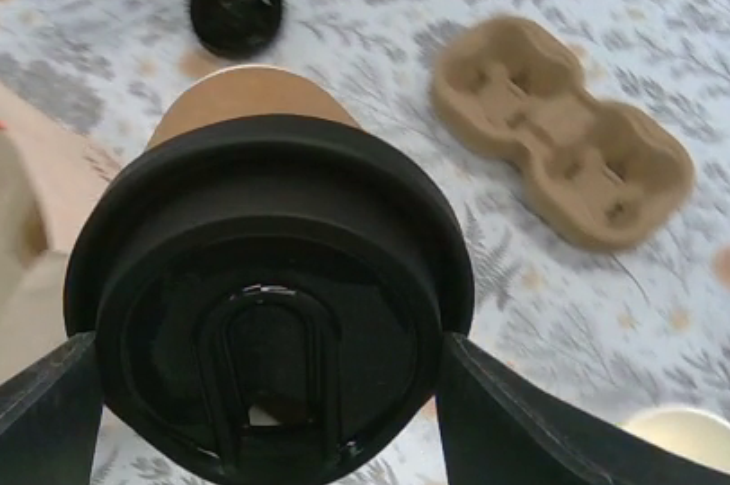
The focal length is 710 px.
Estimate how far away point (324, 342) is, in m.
0.140
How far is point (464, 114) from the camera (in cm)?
55.4
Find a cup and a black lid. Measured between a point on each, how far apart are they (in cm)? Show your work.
Cup: pixel (685, 430), depth ≈ 39.4 cm
Black lid: pixel (270, 266), depth ≈ 13.4 cm
Difference in the image plane ≈ 25.0 cm
Depth difference = 39.4 - 13.4 = 26.0 cm
Total distance = √(difference in the image plane² + depth difference²) = √(25.0² + 26.0²) = 36.1 cm
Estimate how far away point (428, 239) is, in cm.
14.3
